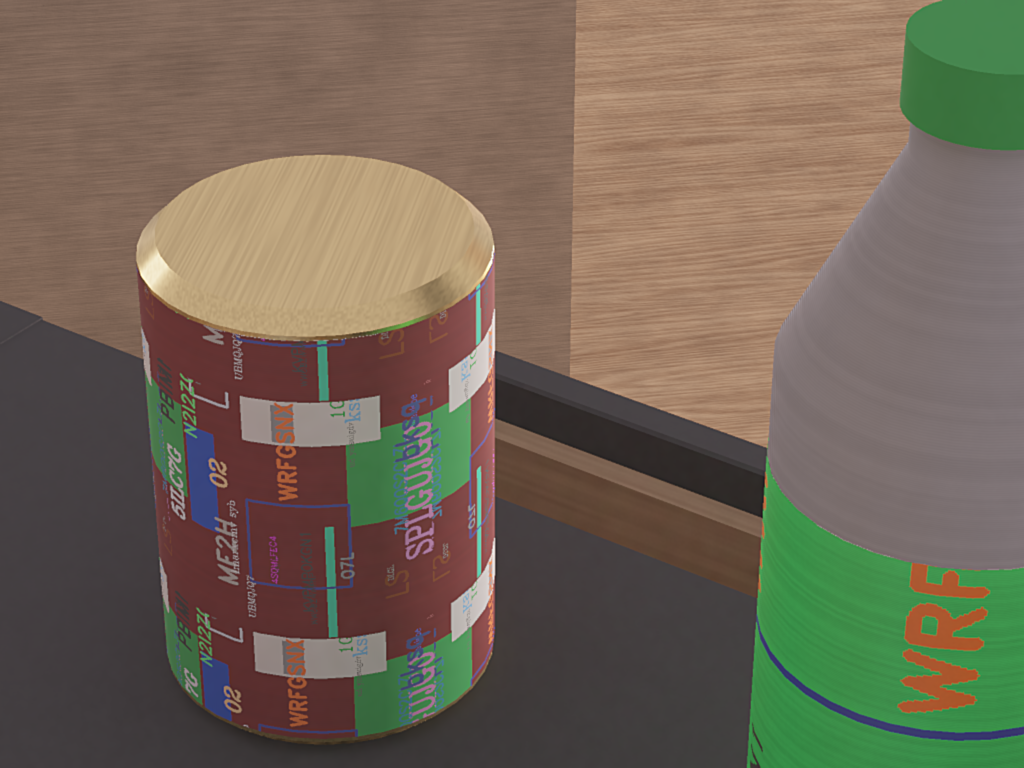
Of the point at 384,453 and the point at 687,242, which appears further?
the point at 687,242

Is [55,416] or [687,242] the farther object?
[687,242]

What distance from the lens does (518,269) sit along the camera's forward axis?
89.71 inches

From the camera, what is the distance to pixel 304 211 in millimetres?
571

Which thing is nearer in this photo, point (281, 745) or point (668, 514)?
point (281, 745)

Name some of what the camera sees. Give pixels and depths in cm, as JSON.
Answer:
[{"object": "can", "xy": [322, 444], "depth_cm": 54.9}]

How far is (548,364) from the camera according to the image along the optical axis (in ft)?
7.653

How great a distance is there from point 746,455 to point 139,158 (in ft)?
4.917

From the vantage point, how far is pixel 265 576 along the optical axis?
56.8 cm

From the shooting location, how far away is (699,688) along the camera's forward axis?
0.613 meters

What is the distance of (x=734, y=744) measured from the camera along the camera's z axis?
0.596 metres

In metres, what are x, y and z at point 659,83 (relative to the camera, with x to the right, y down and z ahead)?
(0.201, -0.409, 3.723)

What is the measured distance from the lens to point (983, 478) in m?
0.438

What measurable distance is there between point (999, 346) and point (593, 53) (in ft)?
11.152

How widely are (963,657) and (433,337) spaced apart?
0.459 feet

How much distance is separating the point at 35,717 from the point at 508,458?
196 millimetres

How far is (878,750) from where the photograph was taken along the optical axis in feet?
1.546

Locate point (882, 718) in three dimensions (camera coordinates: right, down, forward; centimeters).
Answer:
(6.3, 5.7, 46.7)
